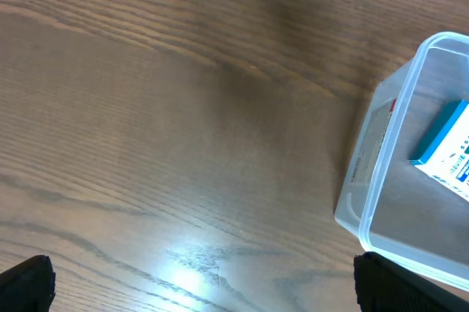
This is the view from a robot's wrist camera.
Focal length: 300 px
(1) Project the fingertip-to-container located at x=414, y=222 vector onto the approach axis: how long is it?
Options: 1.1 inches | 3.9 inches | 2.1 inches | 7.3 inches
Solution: 7.3 inches
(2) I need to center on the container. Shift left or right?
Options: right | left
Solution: right
